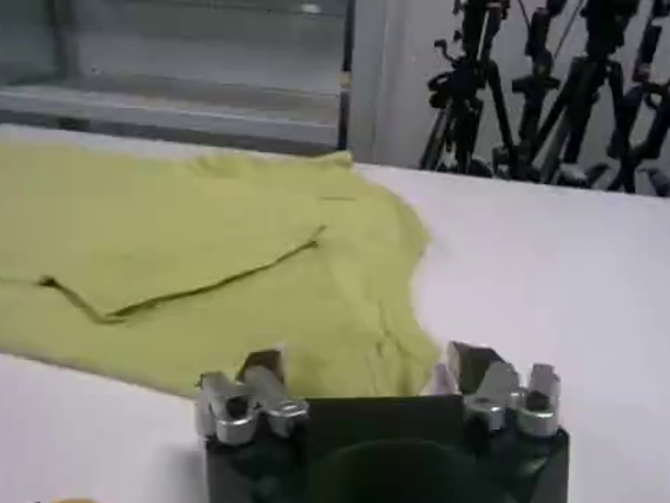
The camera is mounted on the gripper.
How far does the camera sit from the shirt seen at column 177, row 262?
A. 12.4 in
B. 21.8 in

A. 12.4 in

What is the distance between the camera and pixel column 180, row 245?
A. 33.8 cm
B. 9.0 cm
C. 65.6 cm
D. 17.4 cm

A. 33.8 cm

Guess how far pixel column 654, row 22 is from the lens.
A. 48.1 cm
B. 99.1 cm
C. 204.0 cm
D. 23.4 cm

B. 99.1 cm

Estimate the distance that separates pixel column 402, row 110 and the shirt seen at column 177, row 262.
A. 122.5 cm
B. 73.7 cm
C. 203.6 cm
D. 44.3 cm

A. 122.5 cm

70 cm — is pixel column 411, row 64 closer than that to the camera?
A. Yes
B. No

B. No

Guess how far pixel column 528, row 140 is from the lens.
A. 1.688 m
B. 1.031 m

B. 1.031 m

